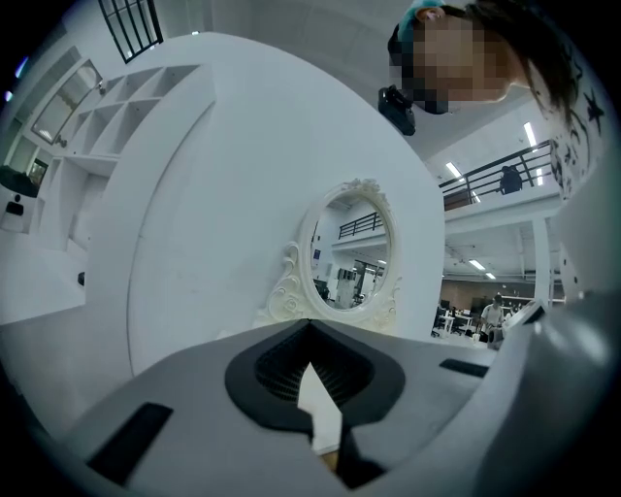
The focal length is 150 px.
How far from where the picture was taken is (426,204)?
90.0 cm

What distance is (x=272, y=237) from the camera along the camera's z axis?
593 mm

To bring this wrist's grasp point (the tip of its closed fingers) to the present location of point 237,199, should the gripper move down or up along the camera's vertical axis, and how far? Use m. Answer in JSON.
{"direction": "up", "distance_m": 0.262}

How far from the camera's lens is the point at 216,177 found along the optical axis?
21.42 inches

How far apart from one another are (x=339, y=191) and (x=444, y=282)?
7.39 metres

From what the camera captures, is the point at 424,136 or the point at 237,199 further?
the point at 424,136

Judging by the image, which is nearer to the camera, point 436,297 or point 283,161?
point 283,161

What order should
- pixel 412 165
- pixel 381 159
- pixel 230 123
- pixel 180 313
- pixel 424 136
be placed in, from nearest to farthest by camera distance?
pixel 180 313 < pixel 230 123 < pixel 381 159 < pixel 412 165 < pixel 424 136

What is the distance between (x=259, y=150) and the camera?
59.9 centimetres

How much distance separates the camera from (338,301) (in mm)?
635

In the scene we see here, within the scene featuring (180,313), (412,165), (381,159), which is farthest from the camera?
(412,165)

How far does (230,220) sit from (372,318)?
78.5 cm

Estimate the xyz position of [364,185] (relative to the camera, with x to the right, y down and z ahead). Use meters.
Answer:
(0.272, -0.312, 0.668)

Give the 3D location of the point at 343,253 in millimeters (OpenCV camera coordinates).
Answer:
(155, 23, 665)

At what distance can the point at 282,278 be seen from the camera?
55.8cm

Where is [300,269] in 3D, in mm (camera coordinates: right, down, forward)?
(-35, 80, 564)

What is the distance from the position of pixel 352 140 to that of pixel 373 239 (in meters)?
0.61

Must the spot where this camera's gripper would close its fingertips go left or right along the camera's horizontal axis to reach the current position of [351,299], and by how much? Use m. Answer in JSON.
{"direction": "right", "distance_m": 0.192}

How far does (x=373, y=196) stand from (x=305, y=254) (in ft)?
1.53

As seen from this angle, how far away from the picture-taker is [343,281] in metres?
0.65

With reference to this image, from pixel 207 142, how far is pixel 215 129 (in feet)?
0.30

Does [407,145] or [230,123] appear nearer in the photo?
[230,123]

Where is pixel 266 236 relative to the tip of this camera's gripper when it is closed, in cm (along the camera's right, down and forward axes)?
(-18.5, -10.5, 47.7)

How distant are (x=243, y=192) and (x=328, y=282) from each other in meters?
0.54

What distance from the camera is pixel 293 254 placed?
565 millimetres

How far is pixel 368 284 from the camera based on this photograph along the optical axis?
69.5 cm

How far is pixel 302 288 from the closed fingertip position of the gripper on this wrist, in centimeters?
46.8
